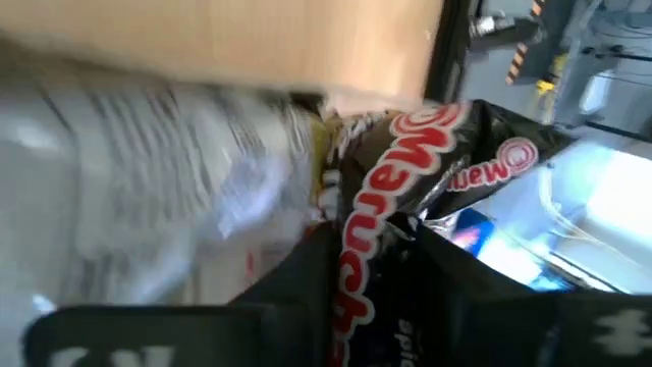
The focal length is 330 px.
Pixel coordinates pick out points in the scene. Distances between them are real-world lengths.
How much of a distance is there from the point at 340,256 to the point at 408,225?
0.02m

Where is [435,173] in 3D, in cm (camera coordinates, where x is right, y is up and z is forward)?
(3.0, 0.3, 8.9)

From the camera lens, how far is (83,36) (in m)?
0.11

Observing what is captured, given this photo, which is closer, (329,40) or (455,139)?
(455,139)

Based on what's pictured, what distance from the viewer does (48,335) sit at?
0.119 feet

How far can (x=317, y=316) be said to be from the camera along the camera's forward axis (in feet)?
0.21

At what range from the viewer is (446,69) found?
0.22 meters

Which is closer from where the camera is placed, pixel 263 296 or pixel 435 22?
pixel 263 296

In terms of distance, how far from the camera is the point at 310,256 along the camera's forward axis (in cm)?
7.8

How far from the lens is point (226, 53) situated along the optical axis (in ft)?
0.47

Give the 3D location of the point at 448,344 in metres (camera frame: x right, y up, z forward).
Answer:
(0.024, -0.031, 0.064)

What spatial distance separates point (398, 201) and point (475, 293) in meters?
0.03

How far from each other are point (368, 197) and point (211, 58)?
98 millimetres

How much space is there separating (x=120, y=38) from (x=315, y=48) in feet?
0.28

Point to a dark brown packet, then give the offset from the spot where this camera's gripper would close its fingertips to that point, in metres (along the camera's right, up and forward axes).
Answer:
(428, 184), offset (0.017, 0.018, -0.021)

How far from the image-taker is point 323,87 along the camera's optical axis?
0.600ft

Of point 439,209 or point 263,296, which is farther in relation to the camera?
point 439,209

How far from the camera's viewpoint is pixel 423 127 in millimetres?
95
